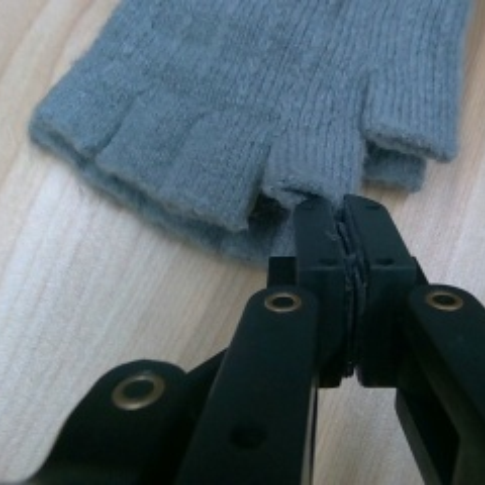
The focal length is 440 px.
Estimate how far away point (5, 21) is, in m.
0.147
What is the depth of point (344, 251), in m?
0.091
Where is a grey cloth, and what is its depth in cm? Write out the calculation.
Pixel: (233, 106)
Opposite edges: (31, 130), (455, 130)
Size in the image = 455 - 31 = 424 px
Physical size ≈ 12.5 cm
Distance from the camera = focal length * physical size / size in the image = 440 * 12.5 / 424 = 13.0 cm
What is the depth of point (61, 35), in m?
0.147
